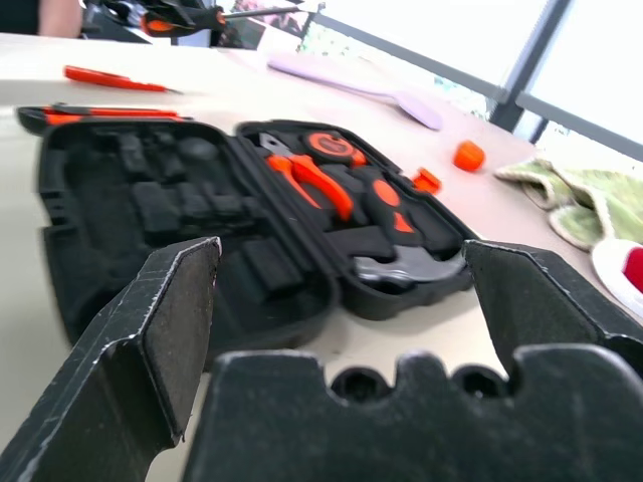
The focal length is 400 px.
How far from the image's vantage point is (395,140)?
1.823 ft

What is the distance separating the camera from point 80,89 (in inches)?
16.45

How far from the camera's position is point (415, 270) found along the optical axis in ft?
0.893

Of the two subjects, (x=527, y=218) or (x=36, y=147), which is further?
(x=527, y=218)

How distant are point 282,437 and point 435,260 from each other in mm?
262

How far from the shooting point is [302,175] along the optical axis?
0.347m

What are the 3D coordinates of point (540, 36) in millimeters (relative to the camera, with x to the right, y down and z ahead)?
(419, -381, 732)

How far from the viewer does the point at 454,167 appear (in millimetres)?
536

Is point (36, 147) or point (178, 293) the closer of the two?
point (178, 293)

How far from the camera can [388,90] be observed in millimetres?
704

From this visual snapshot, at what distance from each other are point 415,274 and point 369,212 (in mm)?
77

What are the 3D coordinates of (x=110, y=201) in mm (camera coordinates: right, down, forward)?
(-139, -26, 265)

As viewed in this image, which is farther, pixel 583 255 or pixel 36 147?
pixel 583 255

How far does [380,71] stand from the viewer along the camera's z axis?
2.837ft

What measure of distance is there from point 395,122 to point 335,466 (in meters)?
0.633

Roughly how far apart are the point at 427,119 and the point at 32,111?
543 mm

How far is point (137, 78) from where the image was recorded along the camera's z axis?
18.57 inches

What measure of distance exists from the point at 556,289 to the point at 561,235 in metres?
0.447

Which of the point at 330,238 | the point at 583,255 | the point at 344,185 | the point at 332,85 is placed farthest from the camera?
the point at 332,85

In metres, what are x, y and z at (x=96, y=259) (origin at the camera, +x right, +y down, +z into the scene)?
(-0.119, 0.010, 0.214)

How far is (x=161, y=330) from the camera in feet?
0.209

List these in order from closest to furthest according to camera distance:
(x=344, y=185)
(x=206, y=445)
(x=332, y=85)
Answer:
(x=206, y=445)
(x=344, y=185)
(x=332, y=85)

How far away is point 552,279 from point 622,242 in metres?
0.427
